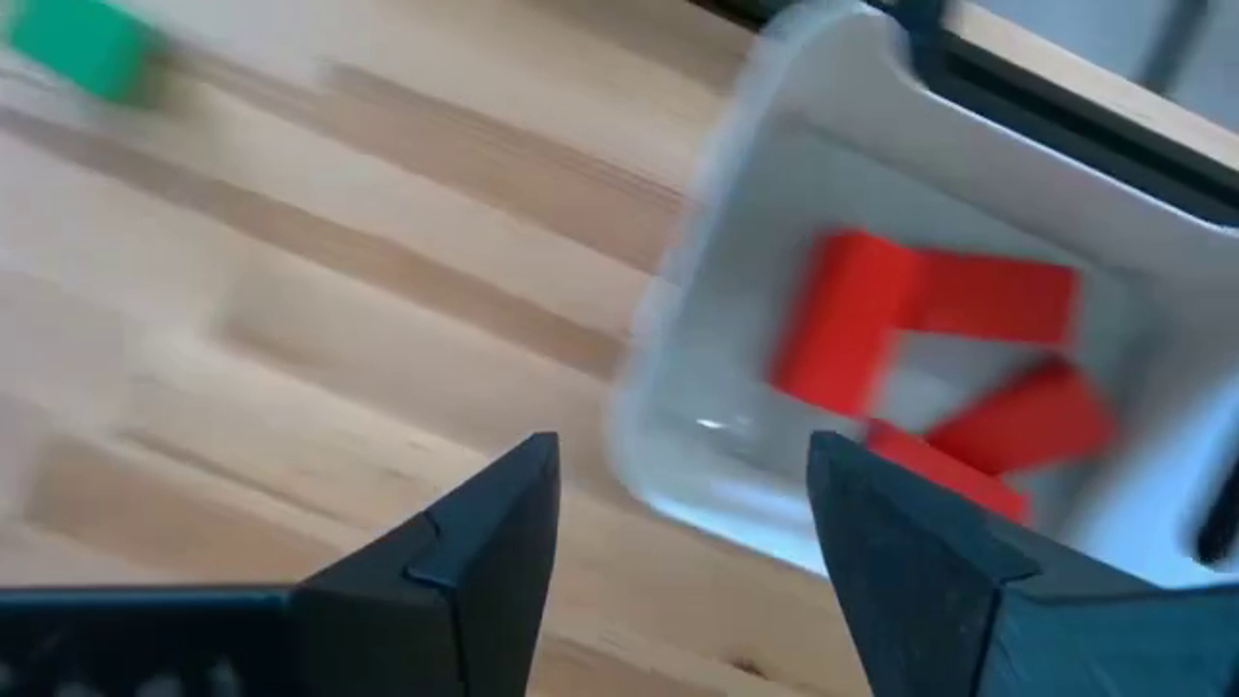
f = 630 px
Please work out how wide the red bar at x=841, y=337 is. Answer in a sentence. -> A grasp on the red bar at x=841, y=337 requires a jaw opening of about 1.4 in.
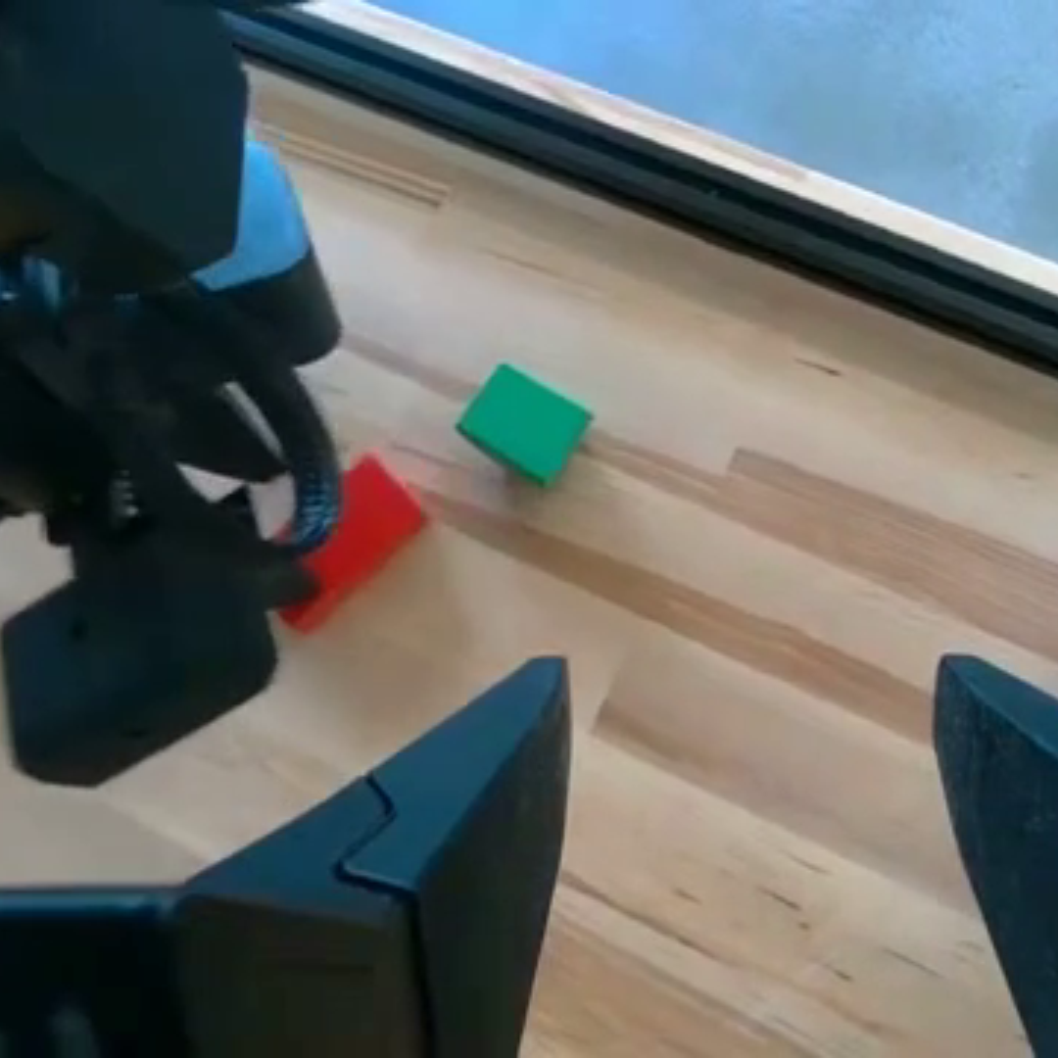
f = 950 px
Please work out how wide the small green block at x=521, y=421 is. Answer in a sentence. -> A grasp on the small green block at x=521, y=421 requires a jaw opening of about 1.5 in.
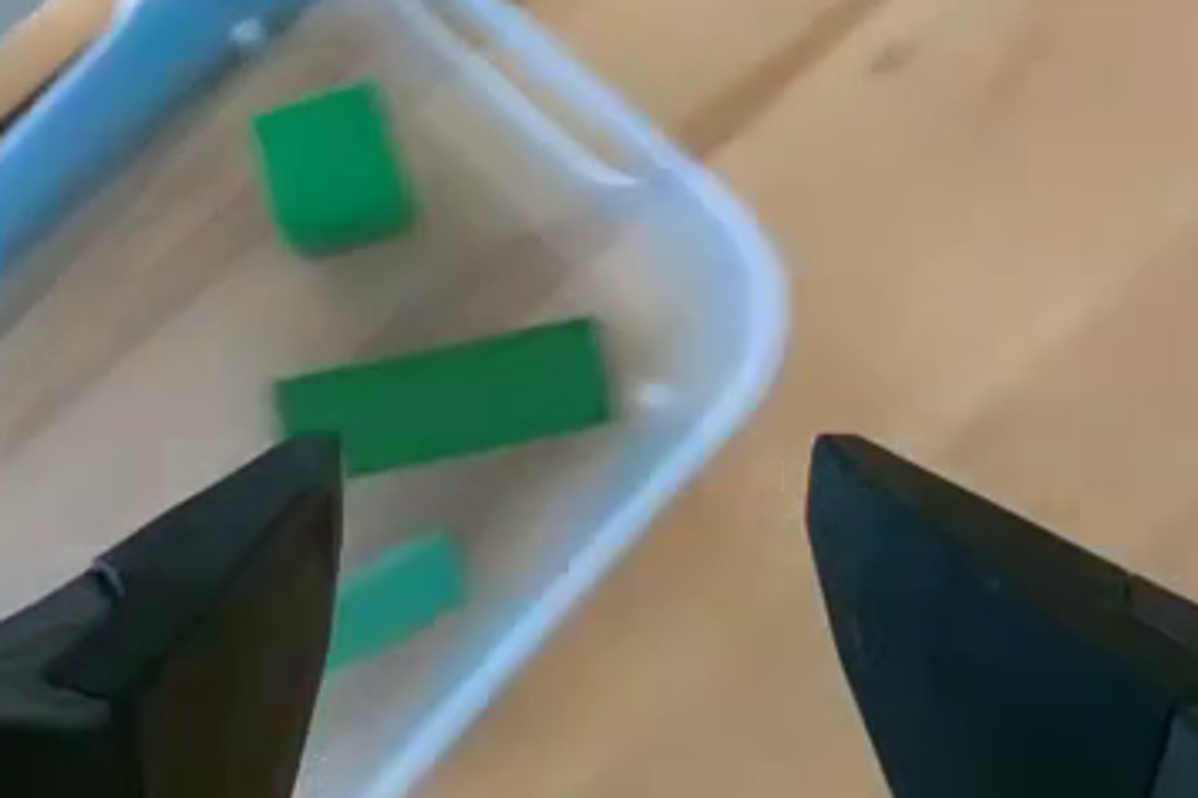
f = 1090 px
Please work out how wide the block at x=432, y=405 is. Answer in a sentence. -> A grasp on the block at x=432, y=405 requires a jaw opening of about 1.0 in.
